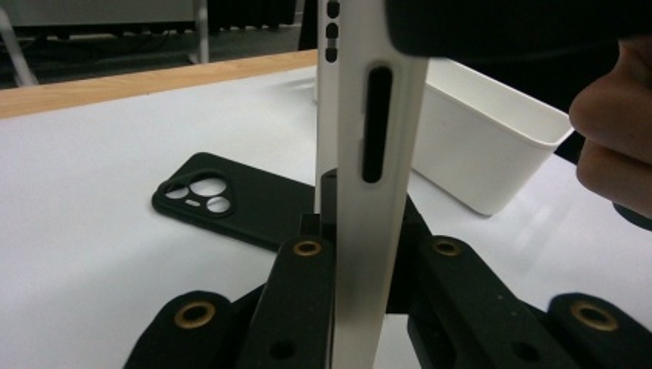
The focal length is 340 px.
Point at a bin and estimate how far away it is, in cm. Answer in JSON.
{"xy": [485, 145], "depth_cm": 29.5}
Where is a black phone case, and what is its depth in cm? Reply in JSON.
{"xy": [231, 199], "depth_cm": 26.8}
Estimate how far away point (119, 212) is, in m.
0.249
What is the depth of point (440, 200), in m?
0.335
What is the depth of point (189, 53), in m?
1.945
